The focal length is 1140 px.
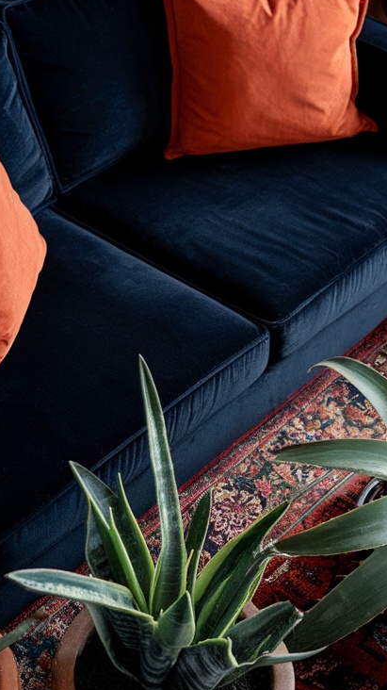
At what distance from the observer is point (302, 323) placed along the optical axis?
2.25 metres

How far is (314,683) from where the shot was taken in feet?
6.80

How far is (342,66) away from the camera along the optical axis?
2539mm

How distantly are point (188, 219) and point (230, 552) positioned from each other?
0.94m

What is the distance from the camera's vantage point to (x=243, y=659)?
1.66m

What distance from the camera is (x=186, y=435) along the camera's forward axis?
2.14 metres

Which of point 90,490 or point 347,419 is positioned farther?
point 347,419

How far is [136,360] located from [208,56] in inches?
29.7

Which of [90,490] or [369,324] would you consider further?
[369,324]

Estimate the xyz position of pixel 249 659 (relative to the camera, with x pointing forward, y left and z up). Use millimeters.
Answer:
(1633, -79, -440)

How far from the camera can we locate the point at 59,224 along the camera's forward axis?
7.87 feet

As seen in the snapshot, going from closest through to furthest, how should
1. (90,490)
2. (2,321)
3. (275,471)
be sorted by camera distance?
(90,490)
(2,321)
(275,471)

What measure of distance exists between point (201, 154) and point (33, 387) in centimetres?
80

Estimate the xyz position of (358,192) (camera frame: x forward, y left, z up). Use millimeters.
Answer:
(2474, -361, 333)

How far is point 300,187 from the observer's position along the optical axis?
2489 millimetres

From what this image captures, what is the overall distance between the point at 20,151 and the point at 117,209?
0.26 metres

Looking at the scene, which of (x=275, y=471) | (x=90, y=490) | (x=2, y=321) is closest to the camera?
(x=90, y=490)

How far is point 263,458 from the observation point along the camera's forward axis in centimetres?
245

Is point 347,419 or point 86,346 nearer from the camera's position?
point 86,346

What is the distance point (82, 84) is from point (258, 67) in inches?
15.2

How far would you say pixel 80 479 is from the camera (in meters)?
1.56

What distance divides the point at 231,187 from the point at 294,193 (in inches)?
5.5

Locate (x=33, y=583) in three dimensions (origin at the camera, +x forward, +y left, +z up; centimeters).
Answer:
(143, 20, -29)
